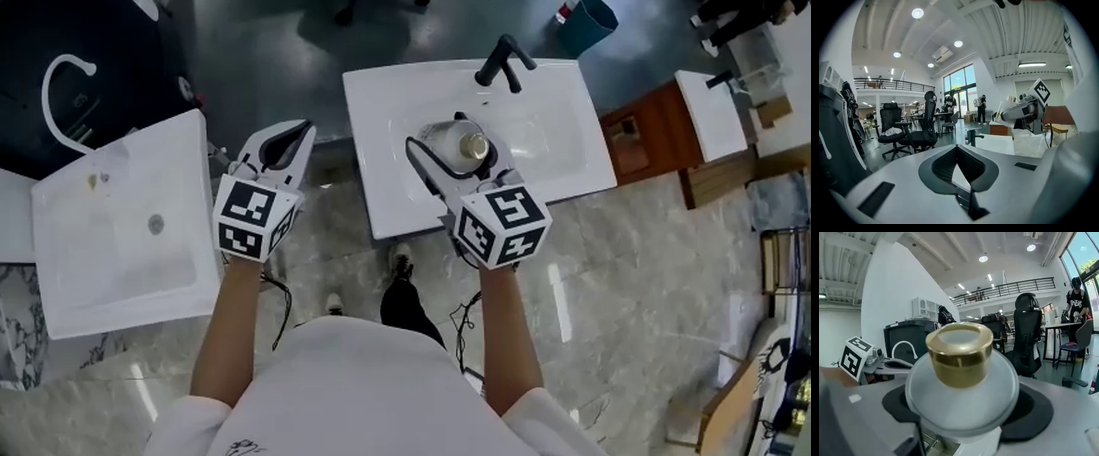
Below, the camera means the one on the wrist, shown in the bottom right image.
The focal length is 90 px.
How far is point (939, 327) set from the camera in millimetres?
1221

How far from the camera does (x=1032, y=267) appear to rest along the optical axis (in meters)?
3.253

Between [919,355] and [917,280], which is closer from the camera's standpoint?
[919,355]

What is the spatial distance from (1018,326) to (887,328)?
130.5 centimetres

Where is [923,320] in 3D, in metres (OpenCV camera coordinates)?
(-0.380, -0.246, 0.913)

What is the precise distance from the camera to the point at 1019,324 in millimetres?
665

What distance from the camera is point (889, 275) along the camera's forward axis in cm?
134.1

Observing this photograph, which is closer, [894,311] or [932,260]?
[894,311]

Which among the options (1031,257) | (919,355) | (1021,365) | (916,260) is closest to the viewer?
(1021,365)

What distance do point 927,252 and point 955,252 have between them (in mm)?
1627

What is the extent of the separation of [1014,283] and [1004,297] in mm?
1139

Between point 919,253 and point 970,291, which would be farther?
point 970,291

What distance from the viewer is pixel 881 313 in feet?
4.334

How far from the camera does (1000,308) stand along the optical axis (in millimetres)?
5475

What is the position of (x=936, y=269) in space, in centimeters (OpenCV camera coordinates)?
(-170.8, -520.2, 503.1)

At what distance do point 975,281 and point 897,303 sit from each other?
19.190ft

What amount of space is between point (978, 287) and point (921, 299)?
543.2 centimetres

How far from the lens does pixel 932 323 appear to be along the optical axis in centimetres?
105.8

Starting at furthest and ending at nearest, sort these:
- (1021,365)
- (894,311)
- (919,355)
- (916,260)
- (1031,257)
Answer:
1. (1031,257)
2. (916,260)
3. (894,311)
4. (919,355)
5. (1021,365)

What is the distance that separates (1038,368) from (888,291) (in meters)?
2.715

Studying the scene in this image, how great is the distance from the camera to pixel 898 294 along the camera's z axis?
166.0cm

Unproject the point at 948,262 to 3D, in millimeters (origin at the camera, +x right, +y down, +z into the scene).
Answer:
(-780, -5282, 4462)

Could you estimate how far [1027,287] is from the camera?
385.3 centimetres
